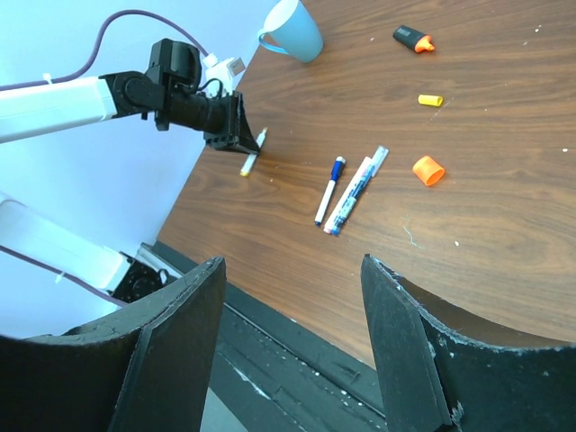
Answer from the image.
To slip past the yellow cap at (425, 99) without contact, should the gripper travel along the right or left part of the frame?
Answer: Left.
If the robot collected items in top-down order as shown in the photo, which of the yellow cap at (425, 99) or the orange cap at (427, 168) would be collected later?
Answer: The orange cap.
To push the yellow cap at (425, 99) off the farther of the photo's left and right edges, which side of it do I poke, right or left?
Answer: Right.
